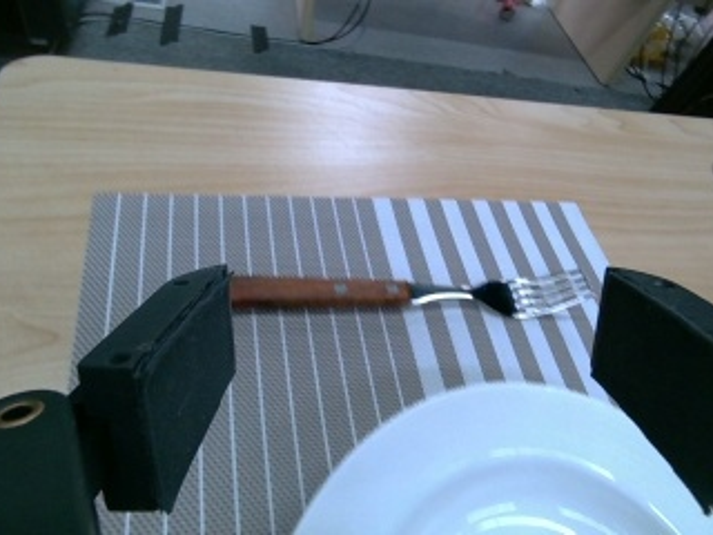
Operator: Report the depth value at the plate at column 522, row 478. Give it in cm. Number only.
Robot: 19.3
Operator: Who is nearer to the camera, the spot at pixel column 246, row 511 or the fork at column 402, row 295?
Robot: spot at pixel column 246, row 511
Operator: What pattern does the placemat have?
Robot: It has pale stripes on a grey-brown background, thin on the left and wider on the right.
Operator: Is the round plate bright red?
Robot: No, it's white.
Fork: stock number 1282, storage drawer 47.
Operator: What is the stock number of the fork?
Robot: The fork's stock number is 1282.
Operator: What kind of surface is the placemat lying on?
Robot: A light wooden table.
